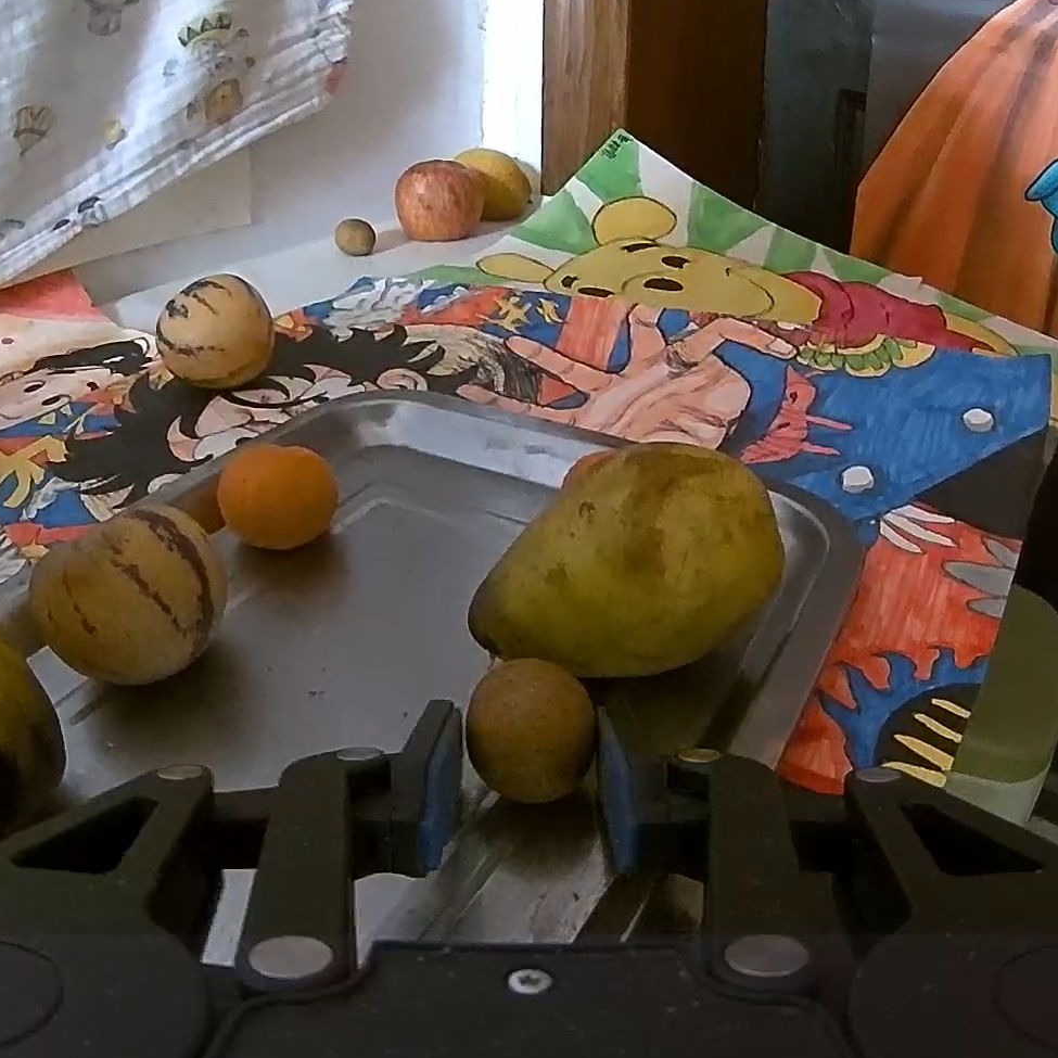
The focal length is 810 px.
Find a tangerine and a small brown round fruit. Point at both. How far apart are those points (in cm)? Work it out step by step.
Tangerine: at (278, 497), depth ≈ 23.0 cm
Small brown round fruit: at (530, 730), depth ≈ 13.9 cm
Offset in the image plane ≈ 8.6 cm
Depth offset = 23.0 − 13.9 = 9.1 cm
Straight-line distance = √(offset in the image plane² + depth offset²) = √(8.6² + 9.1²) = 12.5 cm
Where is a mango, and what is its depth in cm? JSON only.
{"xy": [631, 564], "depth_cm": 16.7}
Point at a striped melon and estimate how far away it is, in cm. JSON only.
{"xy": [128, 595], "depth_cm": 16.9}
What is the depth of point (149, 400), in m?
0.33
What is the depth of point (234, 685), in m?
0.19
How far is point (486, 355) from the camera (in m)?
0.36
